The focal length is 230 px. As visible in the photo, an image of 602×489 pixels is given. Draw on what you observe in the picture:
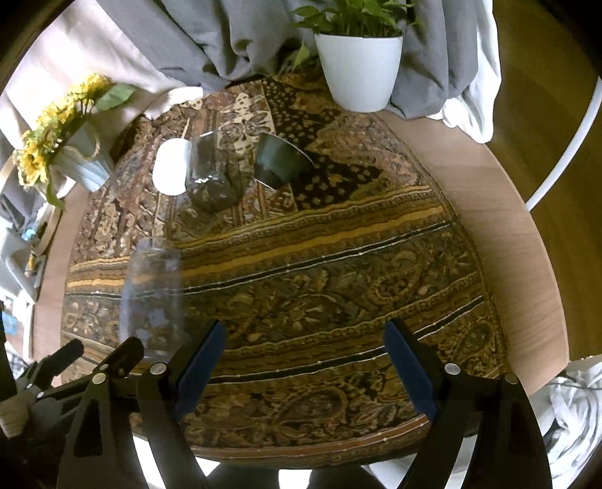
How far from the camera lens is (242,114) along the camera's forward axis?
1.258 ft

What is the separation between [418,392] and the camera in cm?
6.9

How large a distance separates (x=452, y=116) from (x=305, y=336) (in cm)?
43.4

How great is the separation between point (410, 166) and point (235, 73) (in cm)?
41.7

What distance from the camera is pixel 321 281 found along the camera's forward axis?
0.735ft

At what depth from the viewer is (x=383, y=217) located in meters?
0.245

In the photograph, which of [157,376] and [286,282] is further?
[286,282]

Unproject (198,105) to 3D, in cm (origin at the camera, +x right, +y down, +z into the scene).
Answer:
(-23.9, -34.5, 40.5)

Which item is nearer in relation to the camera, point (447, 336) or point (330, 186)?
point (447, 336)

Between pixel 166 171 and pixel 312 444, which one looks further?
pixel 166 171

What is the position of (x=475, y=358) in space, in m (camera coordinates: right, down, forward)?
(0.170, 0.101, 0.166)

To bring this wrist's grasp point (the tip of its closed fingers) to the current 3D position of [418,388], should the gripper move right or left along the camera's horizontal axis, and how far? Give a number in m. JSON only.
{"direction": "right", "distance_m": 0.043}

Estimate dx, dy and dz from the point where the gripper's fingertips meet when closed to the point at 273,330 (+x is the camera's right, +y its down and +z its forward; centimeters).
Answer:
(-3.0, 3.2, 8.0)

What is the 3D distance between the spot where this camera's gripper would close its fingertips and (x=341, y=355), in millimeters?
86

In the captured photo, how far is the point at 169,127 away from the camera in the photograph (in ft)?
1.383

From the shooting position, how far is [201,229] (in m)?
0.271

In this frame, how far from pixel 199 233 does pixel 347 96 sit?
324 millimetres

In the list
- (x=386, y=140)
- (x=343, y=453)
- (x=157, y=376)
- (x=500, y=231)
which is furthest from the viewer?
(x=386, y=140)

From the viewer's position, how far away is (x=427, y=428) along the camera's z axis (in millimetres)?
147

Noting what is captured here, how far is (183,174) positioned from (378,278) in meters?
0.276

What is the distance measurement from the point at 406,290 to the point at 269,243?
150 millimetres

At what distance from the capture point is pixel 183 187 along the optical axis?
0.287 meters

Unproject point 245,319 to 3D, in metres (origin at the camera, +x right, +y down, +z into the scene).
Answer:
(-0.057, 0.061, 0.216)

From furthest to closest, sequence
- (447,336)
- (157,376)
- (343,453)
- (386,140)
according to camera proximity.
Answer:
(386,140)
(447,336)
(343,453)
(157,376)

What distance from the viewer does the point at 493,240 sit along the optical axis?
0.704 feet

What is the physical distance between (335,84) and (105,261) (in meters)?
0.486

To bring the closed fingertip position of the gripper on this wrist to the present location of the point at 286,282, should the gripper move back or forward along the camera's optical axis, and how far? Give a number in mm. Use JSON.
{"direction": "forward", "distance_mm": 99}
